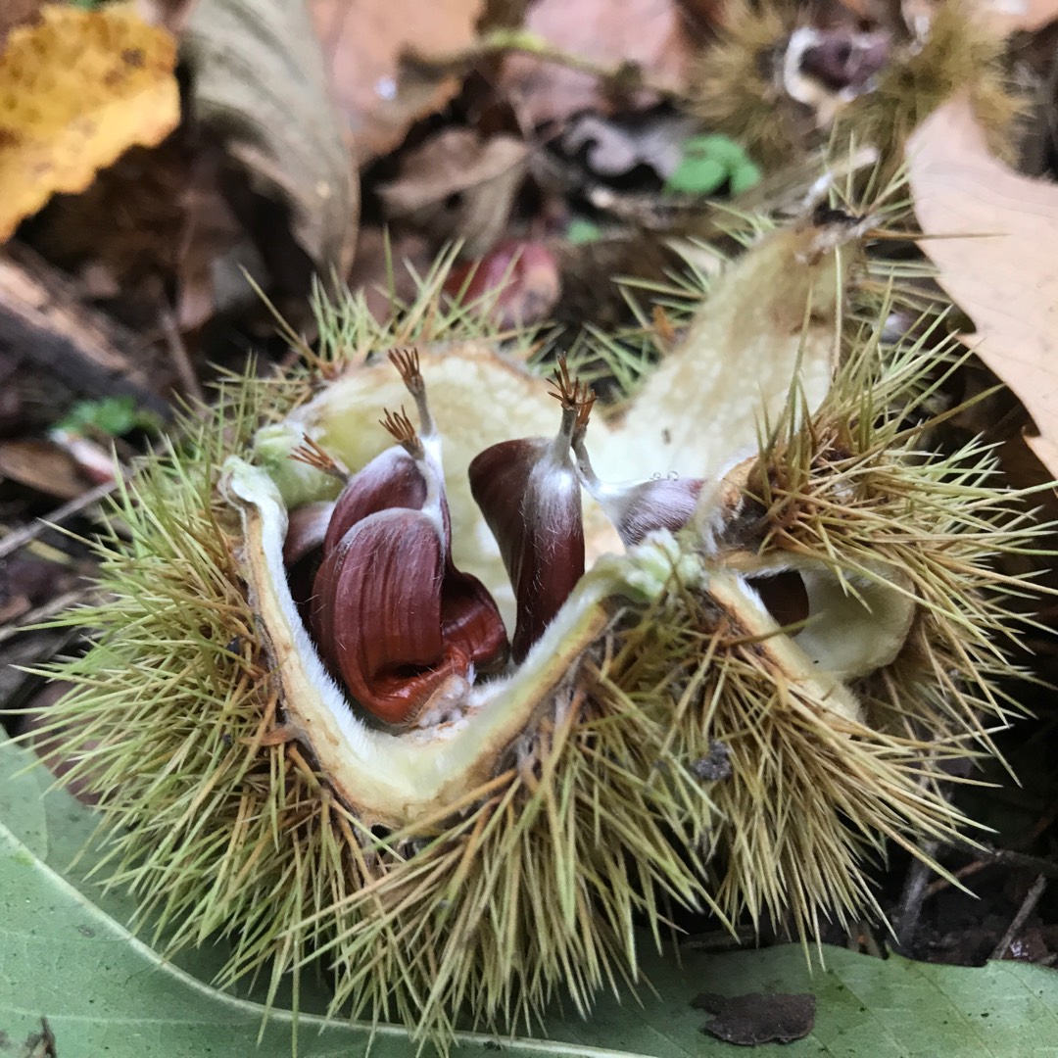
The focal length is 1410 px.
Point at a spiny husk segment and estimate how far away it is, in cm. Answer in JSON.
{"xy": [580, 757], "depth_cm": 11.8}
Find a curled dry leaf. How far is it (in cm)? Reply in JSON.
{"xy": [458, 187], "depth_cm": 19.6}
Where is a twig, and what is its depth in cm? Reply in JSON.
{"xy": [548, 54], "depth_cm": 21.1}
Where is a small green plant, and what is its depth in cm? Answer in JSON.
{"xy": [108, 418], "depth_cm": 17.7}
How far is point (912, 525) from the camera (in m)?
0.12
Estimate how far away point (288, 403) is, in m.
0.15
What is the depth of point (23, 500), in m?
0.17
